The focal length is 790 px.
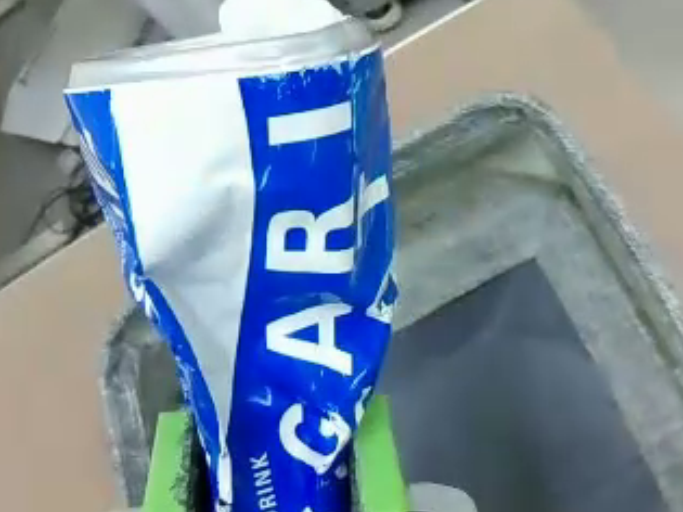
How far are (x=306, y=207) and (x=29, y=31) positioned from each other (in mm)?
2229

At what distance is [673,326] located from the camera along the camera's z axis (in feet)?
0.857

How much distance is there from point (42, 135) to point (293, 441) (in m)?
1.782

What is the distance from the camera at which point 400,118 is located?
0.430 m

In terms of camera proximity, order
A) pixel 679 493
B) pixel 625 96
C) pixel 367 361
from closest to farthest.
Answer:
pixel 367 361 → pixel 679 493 → pixel 625 96

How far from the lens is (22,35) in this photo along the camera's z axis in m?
2.072

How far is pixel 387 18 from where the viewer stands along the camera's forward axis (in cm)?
158.3

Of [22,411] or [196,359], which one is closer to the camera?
[196,359]

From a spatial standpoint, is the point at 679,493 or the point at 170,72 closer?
the point at 170,72

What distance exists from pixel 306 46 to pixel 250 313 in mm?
39

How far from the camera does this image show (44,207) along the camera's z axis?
1734 millimetres

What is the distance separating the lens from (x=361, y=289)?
4.68 inches

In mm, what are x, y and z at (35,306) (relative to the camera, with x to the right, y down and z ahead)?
(-194, 33, 473)

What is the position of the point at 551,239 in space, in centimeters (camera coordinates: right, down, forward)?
(9.7, -0.7, 35.4)

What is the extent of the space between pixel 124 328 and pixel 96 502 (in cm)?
12.1

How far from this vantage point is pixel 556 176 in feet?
1.132

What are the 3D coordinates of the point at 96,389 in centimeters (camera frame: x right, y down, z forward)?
(-13.8, 7.7, 42.8)

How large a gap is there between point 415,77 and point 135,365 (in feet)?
0.733

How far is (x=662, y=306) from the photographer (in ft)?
0.871

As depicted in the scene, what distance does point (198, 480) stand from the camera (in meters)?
0.125

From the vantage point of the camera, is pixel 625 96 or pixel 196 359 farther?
pixel 625 96

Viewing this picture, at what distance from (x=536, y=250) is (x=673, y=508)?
0.132m

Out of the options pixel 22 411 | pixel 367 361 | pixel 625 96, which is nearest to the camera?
pixel 367 361
